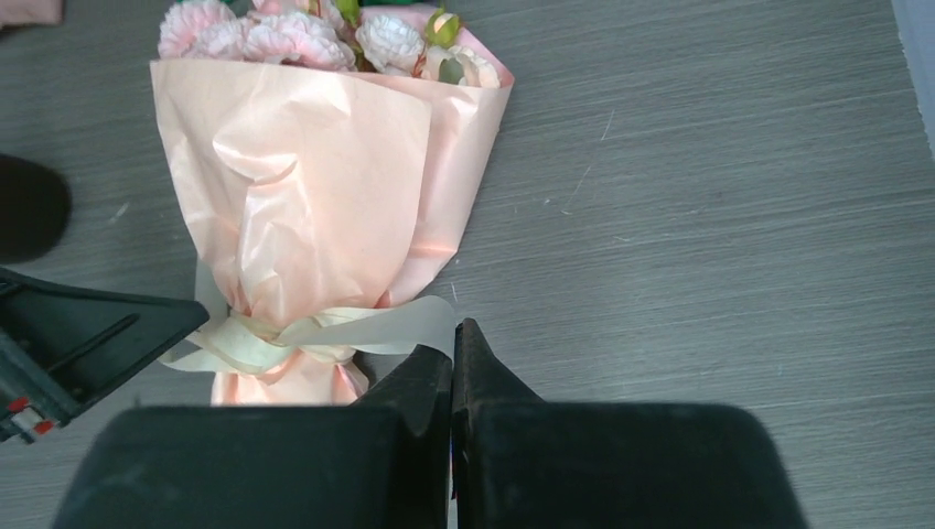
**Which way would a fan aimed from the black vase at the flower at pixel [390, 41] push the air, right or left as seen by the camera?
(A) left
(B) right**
(B)

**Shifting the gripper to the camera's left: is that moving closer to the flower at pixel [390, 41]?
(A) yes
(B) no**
(A)

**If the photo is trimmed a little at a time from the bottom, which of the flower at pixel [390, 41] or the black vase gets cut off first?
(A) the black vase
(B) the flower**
(A)

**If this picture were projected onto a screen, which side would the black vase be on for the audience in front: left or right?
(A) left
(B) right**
(A)

